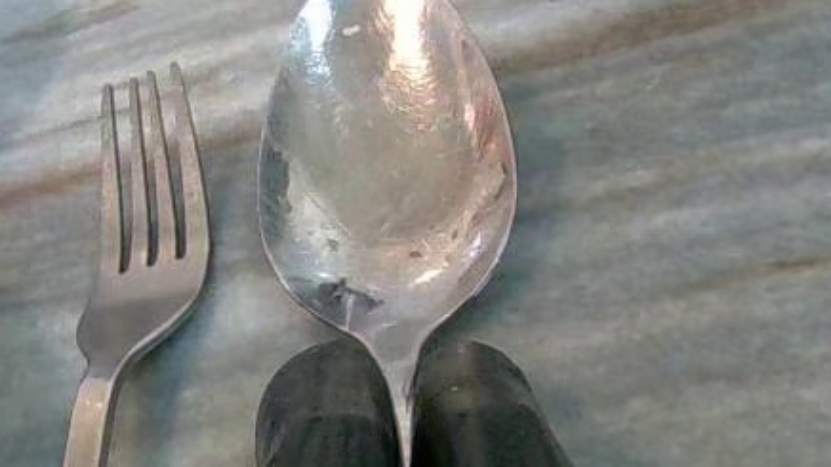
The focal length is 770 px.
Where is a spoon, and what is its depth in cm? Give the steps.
Pixel: (387, 155)
Edges: (257, 168), (504, 246)
Span in pixels = sqrt((504 - 257)**2 + (246 - 168)**2) = 259 px
Physical span ~ 4.5 cm
Depth = focal length * physical span / span in pixels = 770 * 4.5 / 259 = 13.4 cm
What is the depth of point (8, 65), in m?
0.217
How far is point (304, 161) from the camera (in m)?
0.130
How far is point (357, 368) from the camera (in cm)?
9.5
